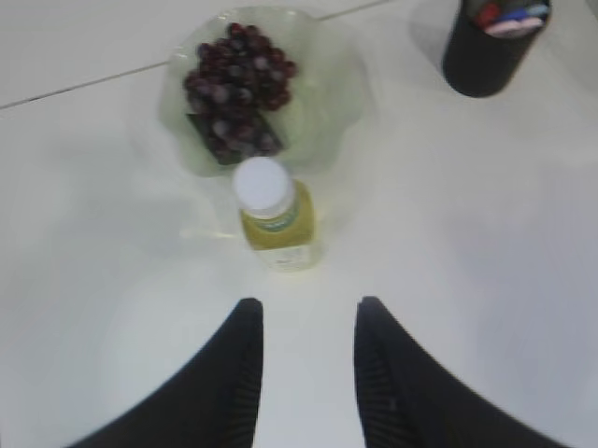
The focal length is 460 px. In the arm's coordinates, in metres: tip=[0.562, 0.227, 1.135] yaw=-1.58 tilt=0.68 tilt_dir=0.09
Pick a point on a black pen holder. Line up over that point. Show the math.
Black pen holder: at (480, 63)
Going straight down, the gripper lands at: (329, 348)
Gap right in the image ≈ 0.155 m
Gap up in the image ≈ 0.276 m
Image right, in the arm's axes = (cos(yaw), sin(yaw)) = (cos(-1.58), sin(-1.58)) = (-0.009, -1.000)
Image up, in the arm's axes = (-sin(yaw), cos(yaw)) = (1.000, -0.009)
Move = gap right · image right + gap up · image up = 0.155 · (-0.009, -1.000) + 0.276 · (1.000, -0.009) = (0.275, -0.157) m
Goal = tip + move = (0.562, 0.227) + (0.275, -0.157) = (0.837, 0.070) m
Distance to move = √(0.275² + (-0.157)²) = 0.317 m
Lined up before moving (within 0.02 m)? 0.317 ≥ 0.02, so no
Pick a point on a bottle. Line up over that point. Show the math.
Bottle: at (277, 209)
Going straight down, the gripper lands at: (329, 348)
Gap right in the image ≈ -0.032 m
Gap up in the image ≈ 0.087 m
Image right, in the arm's axes = (cos(yaw), sin(yaw)) = (cos(-1.58), sin(-1.58)) = (-0.009, -1.000)
Image up, in the arm's axes = (-sin(yaw), cos(yaw)) = (1.000, -0.009)
Move = gap right · image right + gap up · image up = -0.032 · (-0.009, -1.000) + 0.087 · (1.000, -0.009) = (0.087, 0.031) m
Goal = tip + move = (0.562, 0.227) + (0.087, 0.031) = (0.649, 0.258) m
Distance to move = √(0.087² + 0.031²) = 0.092 m
Lined up before moving (within 0.02 m)? 0.092 ≥ 0.02, so no
